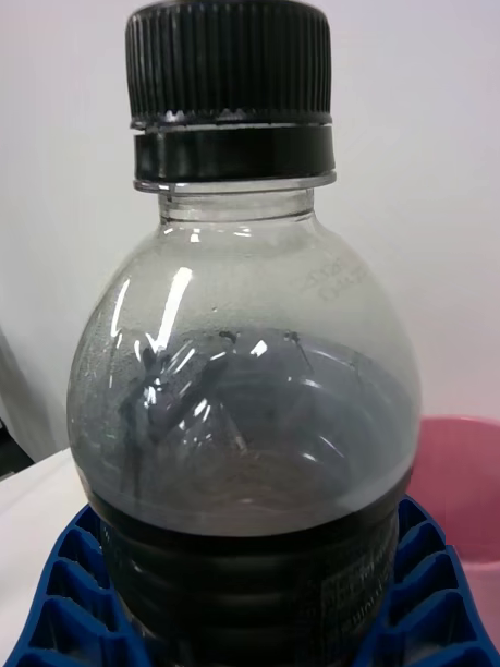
Q: Give the depth of the pink bin at pixel column 473, row 499 relative to the camera. Reply in plain English.
A: I'd estimate 363 mm.
Q: What depth would a depth sensor at the camera report for the spot at pixel column 438, row 143? Reply in plain English.
A: 321 mm.
Q: Can you tell how far the spot at pixel column 475, row 291 is from the camera? Reply in plain English.
A: Its depth is about 338 mm.
Q: Is the spot at pixel column 410, row 207 out past 200 mm from the camera?
A: yes
Q: Tell me which of the spot at pixel column 474, row 252 and the spot at pixel column 68, row 106 is more distant from the lens. Reply in plain English.
A: I think the spot at pixel column 68, row 106.
